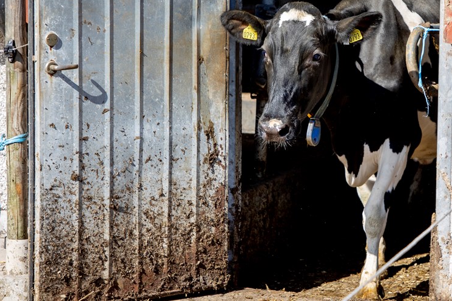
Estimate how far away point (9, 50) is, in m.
9.332
